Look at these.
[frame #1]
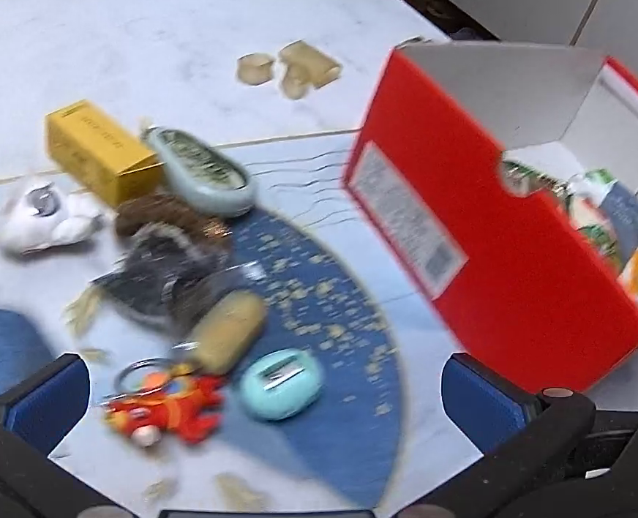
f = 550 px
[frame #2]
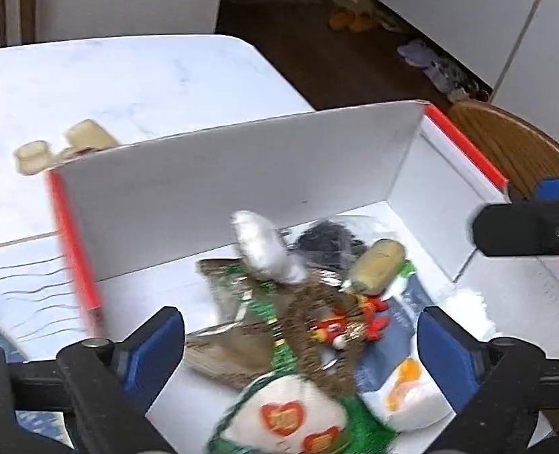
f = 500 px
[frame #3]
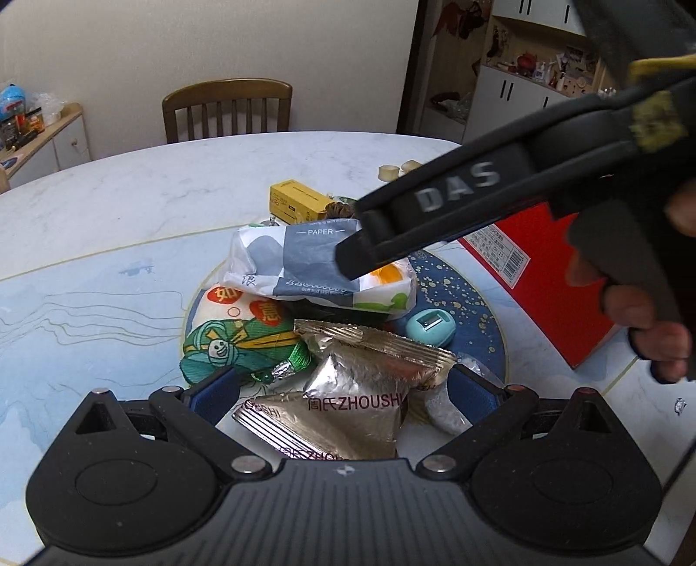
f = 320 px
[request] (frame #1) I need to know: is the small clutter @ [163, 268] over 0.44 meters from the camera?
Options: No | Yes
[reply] No
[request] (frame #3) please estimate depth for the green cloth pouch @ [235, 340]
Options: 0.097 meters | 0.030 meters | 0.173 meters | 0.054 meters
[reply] 0.173 meters
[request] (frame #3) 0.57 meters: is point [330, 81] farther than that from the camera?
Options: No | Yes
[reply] Yes
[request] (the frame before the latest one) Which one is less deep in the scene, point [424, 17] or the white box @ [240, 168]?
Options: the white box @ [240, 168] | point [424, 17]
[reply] the white box @ [240, 168]
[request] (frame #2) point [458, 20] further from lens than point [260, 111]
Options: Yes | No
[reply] Yes
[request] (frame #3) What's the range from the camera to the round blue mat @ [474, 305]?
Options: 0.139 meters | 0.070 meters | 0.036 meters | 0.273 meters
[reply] 0.273 meters
